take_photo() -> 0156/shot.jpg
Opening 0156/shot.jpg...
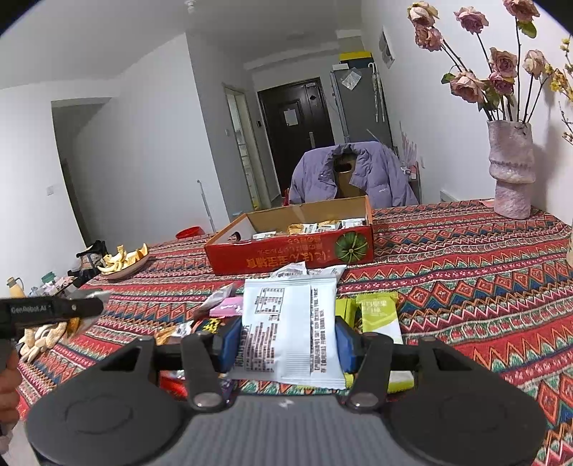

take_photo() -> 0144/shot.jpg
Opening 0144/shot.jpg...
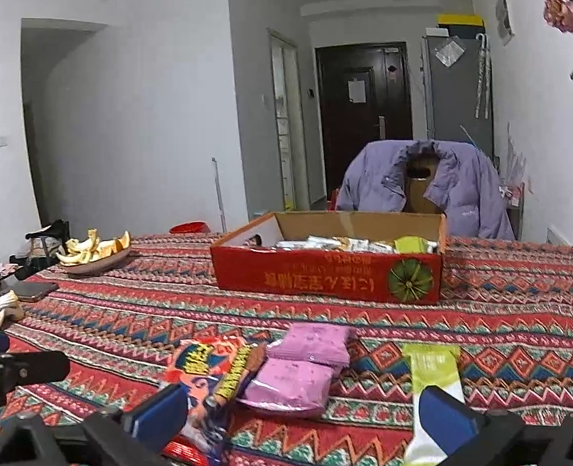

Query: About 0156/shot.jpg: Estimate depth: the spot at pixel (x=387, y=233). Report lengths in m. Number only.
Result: 0.55
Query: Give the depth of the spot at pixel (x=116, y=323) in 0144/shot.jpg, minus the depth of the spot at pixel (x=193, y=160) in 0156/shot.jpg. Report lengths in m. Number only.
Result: -2.27
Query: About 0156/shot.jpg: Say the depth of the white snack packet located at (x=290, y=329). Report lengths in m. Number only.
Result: 0.13
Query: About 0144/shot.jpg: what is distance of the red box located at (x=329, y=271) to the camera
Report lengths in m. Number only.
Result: 0.48
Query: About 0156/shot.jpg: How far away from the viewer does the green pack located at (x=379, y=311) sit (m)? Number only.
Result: 0.30
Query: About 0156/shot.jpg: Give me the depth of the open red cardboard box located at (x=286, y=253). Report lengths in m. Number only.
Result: 0.47
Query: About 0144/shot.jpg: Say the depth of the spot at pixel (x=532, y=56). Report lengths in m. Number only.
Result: 1.40
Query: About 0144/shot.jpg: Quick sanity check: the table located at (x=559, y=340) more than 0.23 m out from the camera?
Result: yes
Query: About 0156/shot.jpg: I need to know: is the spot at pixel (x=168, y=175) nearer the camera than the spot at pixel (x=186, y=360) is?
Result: no
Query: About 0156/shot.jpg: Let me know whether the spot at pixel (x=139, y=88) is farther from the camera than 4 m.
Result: no
